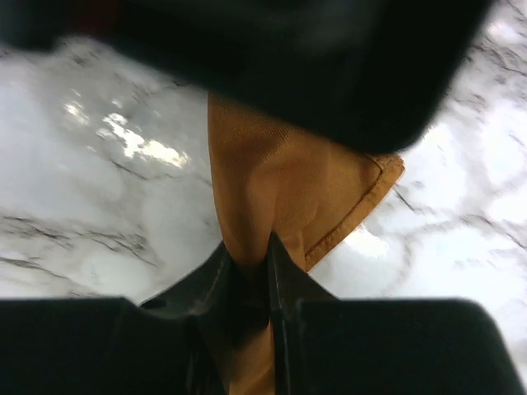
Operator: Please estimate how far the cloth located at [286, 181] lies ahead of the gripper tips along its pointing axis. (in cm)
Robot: 1.7 centimeters
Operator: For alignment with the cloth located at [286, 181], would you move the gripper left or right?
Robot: Right
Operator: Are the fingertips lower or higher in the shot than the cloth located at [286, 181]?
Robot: Lower
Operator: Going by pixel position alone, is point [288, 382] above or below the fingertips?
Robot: Below
